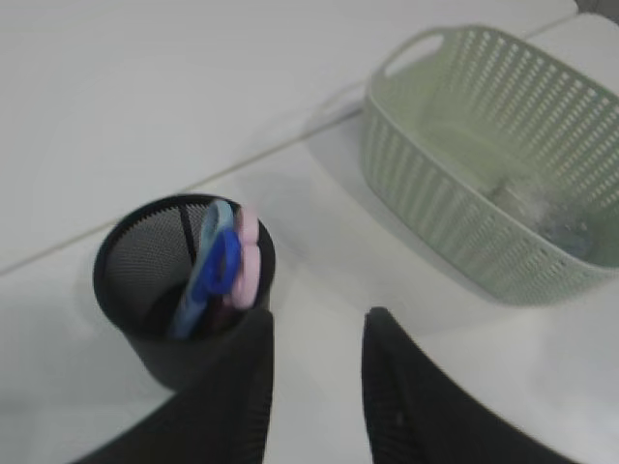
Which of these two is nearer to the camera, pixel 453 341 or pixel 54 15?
pixel 453 341

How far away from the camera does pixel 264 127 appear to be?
0.408m

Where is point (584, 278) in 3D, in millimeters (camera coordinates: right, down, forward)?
(147, 34, 258)

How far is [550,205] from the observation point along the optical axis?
35.8 cm

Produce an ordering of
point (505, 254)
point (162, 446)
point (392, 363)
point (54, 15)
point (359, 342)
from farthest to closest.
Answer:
point (54, 15) → point (359, 342) → point (505, 254) → point (392, 363) → point (162, 446)

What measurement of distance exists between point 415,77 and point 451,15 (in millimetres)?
207

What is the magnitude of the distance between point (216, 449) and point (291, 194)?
0.311 m

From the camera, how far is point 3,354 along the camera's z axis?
0.934ft

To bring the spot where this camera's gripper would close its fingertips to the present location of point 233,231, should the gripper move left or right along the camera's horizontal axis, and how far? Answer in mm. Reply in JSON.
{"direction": "left", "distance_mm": 39}

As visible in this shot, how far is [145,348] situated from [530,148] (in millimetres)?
334

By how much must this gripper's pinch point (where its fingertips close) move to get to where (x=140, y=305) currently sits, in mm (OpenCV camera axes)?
(-100, 16, 155)

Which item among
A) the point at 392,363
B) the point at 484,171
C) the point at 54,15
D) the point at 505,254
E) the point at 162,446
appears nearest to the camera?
the point at 162,446

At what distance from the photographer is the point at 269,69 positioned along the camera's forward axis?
0.451 meters

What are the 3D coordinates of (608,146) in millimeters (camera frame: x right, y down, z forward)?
(217, -51, 348)

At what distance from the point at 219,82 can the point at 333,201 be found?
16.1cm

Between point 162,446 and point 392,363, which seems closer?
point 162,446

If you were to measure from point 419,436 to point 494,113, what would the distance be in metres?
0.382

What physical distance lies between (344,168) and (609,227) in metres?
0.198

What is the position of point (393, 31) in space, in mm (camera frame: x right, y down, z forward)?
(88, -194, 503)

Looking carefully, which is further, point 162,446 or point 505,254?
point 505,254

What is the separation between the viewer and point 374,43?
0.487 meters

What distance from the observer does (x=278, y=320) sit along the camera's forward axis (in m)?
0.315

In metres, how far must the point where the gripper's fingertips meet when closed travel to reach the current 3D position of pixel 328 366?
0.191

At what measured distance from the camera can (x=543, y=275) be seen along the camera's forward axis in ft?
0.903

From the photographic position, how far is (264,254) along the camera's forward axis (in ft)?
0.799

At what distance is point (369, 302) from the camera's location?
0.328m

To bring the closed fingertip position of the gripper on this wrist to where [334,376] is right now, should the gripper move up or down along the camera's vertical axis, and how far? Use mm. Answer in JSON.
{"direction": "down", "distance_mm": 65}
